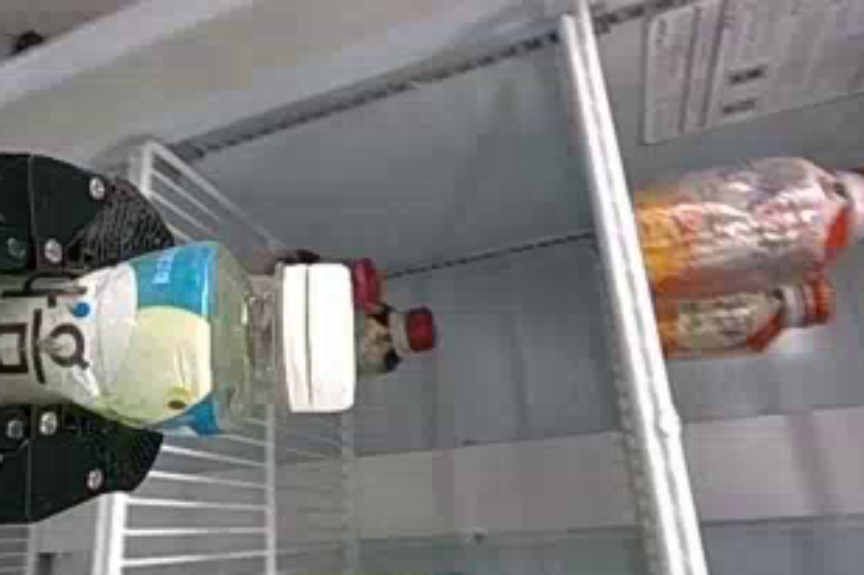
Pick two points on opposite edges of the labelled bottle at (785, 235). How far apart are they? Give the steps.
Physical span: about 6.3 cm
Edge pixels: (770, 157), (795, 281)
Span in the image = sqrt((795 - 770)^2 + (281 - 157)^2) = 126 px
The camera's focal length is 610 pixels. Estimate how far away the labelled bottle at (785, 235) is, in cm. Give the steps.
Depth = focal length * physical span / span in the image = 610 * 6.3 / 126 = 30.5 cm
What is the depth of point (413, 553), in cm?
60.4
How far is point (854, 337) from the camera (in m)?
0.516
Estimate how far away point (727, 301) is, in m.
0.412
